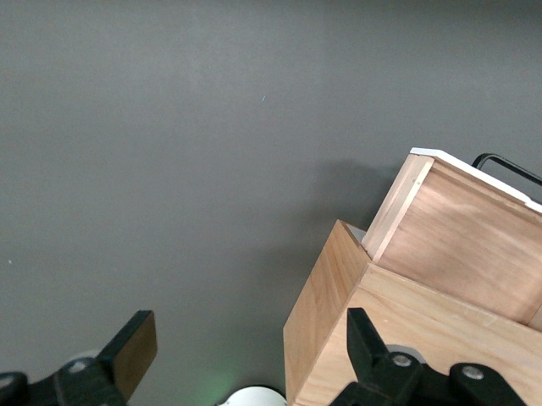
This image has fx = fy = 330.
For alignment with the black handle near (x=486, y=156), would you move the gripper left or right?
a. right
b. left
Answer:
a
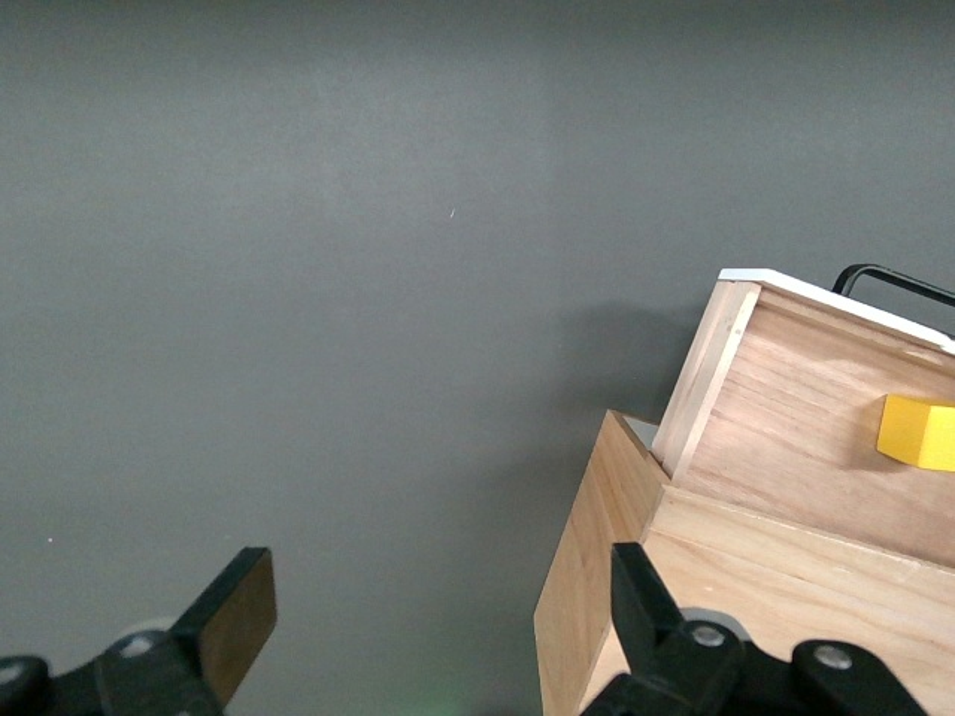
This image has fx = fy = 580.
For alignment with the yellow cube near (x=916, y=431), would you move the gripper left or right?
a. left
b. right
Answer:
b
